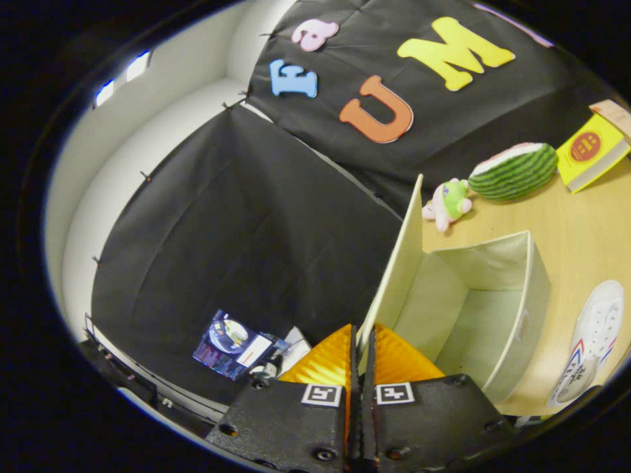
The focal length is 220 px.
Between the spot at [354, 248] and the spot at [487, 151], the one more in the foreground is the spot at [487, 151].
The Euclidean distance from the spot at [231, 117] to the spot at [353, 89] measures 0.972 m.
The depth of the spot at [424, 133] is 0.692 m.
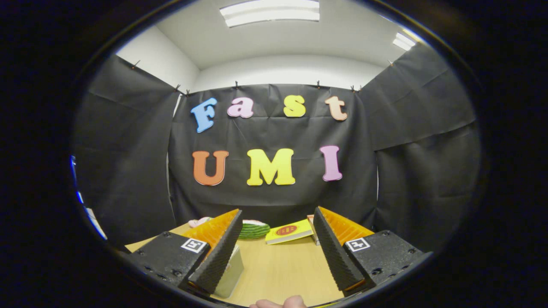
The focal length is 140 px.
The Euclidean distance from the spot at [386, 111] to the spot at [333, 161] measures 0.720 m.
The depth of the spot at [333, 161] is 1.074 m.
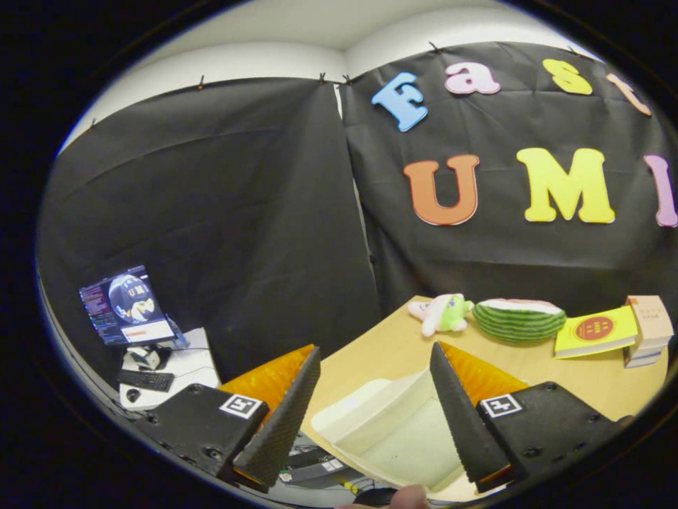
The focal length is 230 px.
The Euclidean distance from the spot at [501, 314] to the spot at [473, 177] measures 0.598 m.
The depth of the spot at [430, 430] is 0.306 m.
